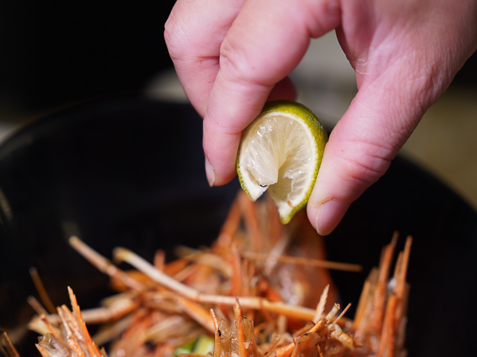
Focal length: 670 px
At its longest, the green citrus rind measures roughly 4.0 cm.
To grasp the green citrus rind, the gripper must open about 2.8 cm.
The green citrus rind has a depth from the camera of 22.3 cm.
